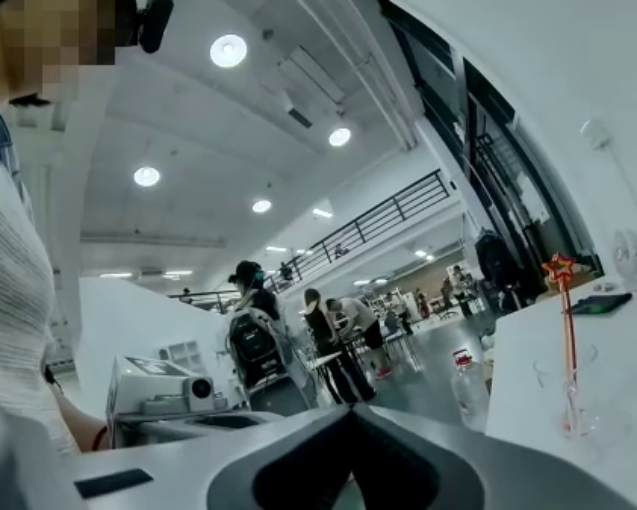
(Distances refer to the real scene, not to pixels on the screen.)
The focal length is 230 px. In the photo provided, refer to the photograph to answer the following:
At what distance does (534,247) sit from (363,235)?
4126 millimetres

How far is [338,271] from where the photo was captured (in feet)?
20.06

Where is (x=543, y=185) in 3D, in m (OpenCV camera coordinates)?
(1.818, -0.672, 1.354)

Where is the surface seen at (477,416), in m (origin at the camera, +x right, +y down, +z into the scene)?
(0.928, 0.938, 0.929)

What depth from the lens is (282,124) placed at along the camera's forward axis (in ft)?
14.90

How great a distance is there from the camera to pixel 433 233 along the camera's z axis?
5.04 meters

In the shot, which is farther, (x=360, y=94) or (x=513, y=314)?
(x=360, y=94)

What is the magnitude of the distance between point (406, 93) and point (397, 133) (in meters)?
1.15

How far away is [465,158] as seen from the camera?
2.96 metres

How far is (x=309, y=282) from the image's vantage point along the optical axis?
648.7cm

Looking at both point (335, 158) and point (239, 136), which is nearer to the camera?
point (239, 136)

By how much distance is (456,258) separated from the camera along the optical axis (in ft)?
15.88

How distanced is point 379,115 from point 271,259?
494.1 centimetres

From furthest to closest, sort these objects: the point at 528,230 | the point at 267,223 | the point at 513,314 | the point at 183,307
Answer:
1. the point at 267,223
2. the point at 183,307
3. the point at 528,230
4. the point at 513,314

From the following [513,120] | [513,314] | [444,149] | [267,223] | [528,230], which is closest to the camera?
[513,314]

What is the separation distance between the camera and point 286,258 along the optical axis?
7058 millimetres

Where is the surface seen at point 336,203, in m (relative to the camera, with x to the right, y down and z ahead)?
(0.476, -1.409, 6.227)

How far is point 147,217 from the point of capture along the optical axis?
17.485ft

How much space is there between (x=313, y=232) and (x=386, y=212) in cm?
213.0

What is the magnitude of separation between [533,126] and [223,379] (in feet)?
19.02

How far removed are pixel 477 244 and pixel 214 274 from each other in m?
7.55

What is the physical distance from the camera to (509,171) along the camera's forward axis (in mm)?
2012

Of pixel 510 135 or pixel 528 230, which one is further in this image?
pixel 528 230
